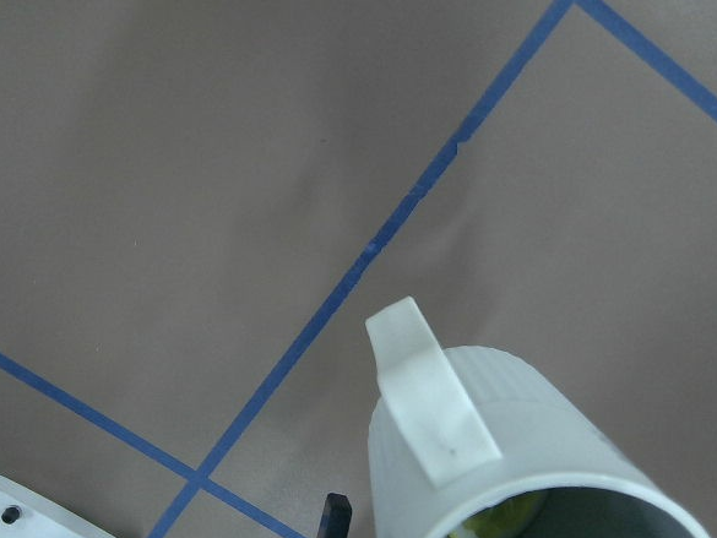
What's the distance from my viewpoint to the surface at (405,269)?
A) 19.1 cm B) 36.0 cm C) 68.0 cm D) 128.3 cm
B
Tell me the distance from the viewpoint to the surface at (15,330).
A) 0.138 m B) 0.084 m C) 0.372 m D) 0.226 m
C
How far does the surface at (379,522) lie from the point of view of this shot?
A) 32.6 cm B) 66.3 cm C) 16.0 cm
C
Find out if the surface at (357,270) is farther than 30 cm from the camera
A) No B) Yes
B
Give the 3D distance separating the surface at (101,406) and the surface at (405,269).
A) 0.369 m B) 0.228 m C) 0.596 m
B
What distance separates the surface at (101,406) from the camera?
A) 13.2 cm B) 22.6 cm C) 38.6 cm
C
